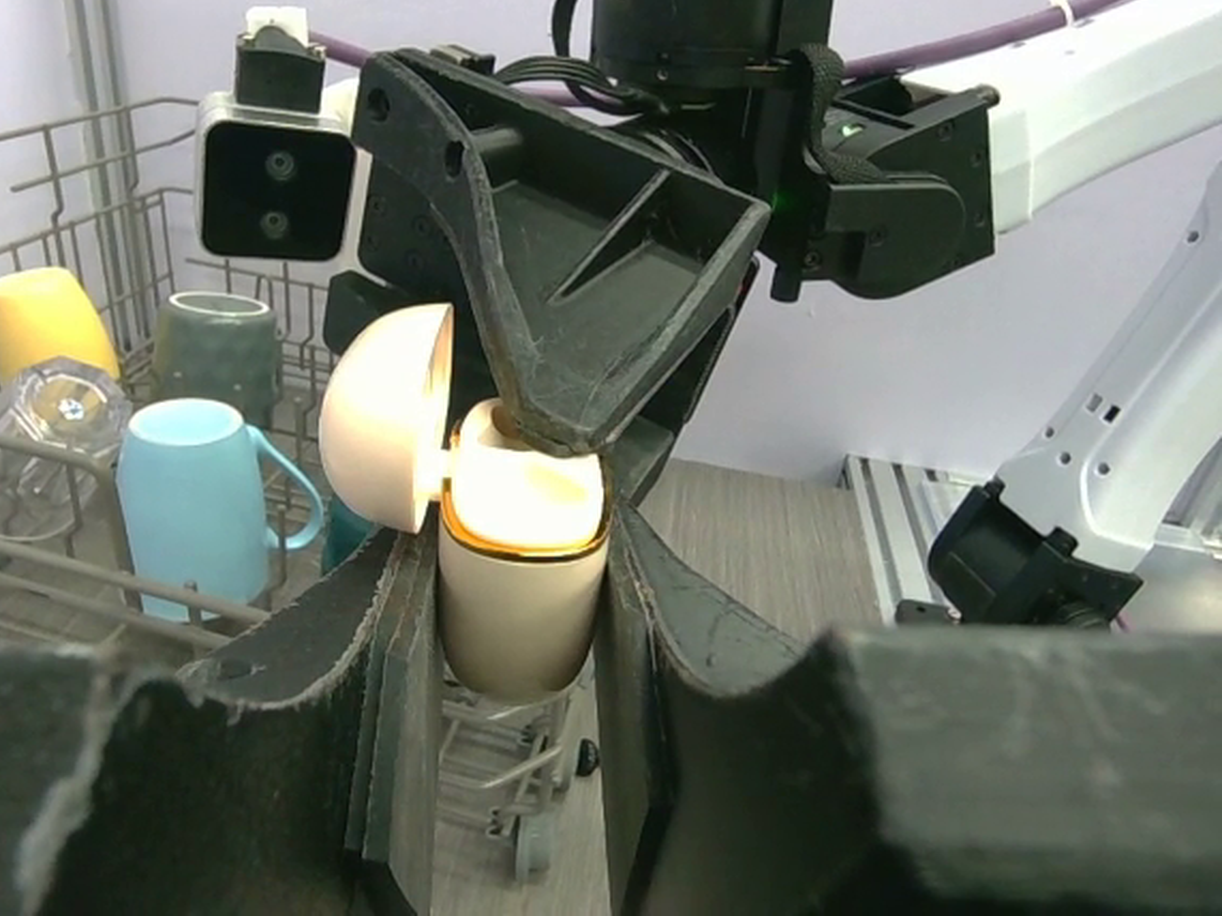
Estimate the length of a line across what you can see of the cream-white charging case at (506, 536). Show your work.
Physical size ≈ 5.4 cm
Opposite edges: (370, 328), (585, 657)
Size in pixels = √((585 − 370)² + (657 − 328)²) = 393 px
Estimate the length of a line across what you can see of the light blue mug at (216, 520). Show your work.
Physical size ≈ 11.3 cm
Opposite edges: (127, 431), (268, 572)
Size in pixels = √((268 − 127)² + (572 − 431)²) = 199 px
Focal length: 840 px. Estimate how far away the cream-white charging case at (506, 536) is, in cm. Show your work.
Depth = focal length × physical size / size in pixels = 840 × 5.4 / 393 = 11.5 cm
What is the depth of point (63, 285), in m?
0.592
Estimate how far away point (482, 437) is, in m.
0.124
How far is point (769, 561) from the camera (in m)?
0.625
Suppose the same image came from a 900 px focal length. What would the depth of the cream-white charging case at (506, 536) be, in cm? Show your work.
Depth = focal length × physical size / size in pixels = 900 × 5.4 / 393 = 12.4 cm
